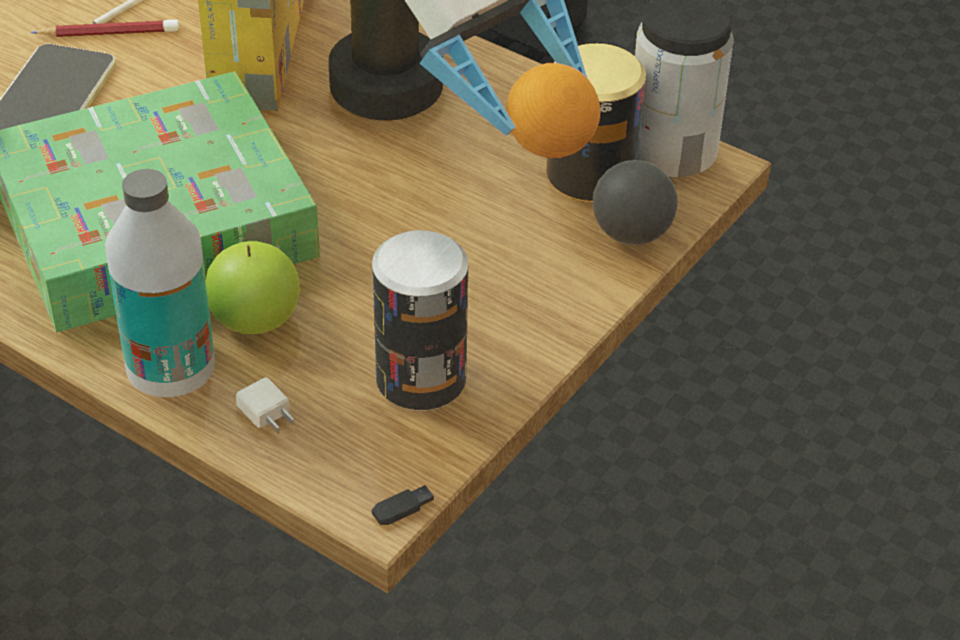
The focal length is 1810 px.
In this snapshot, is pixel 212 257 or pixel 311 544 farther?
pixel 212 257

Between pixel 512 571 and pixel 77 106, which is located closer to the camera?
pixel 77 106

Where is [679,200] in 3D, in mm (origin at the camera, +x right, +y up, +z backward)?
(163, 98, -1475)

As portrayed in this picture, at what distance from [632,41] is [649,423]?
88.8cm

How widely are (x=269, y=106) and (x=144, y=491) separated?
3.093 ft

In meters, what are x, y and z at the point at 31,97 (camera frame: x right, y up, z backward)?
(-0.383, 0.190, -1.544)

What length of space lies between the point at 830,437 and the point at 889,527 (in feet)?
0.541

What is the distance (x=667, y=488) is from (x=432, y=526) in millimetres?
1179

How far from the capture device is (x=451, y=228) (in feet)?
4.741

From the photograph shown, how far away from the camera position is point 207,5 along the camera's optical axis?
1478mm

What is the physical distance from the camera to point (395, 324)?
1.242 m

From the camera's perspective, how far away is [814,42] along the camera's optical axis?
3.104 meters

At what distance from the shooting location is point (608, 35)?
3108 mm

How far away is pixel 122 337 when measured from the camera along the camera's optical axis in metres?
1.286

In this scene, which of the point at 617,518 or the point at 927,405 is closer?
the point at 617,518

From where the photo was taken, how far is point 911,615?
2.237 m

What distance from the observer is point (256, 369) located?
1329mm
